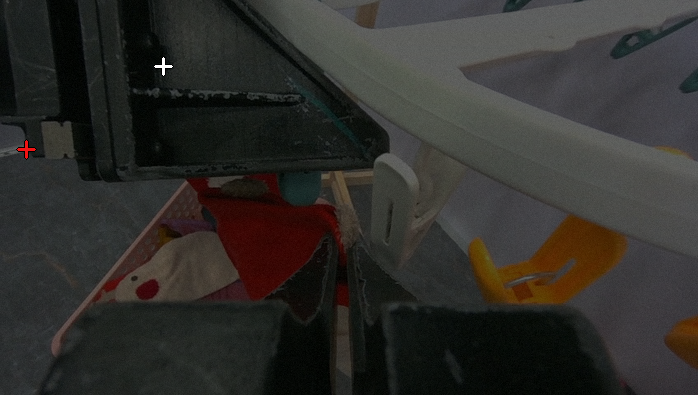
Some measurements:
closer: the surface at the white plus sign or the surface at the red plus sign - the surface at the white plus sign
